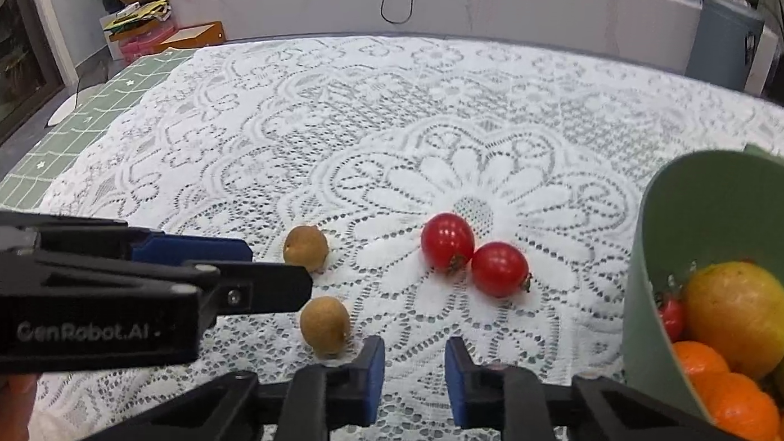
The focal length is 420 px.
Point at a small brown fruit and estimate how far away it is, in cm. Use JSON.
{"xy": [324, 318], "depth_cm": 19.9}
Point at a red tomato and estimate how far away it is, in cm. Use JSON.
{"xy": [499, 265], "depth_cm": 21.7}
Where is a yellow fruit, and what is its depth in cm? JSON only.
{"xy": [739, 313], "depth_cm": 15.0}
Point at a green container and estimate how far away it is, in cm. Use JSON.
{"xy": [717, 206], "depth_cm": 19.6}
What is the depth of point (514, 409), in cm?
7.6
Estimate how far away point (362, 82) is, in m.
0.412
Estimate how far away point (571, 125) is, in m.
0.344
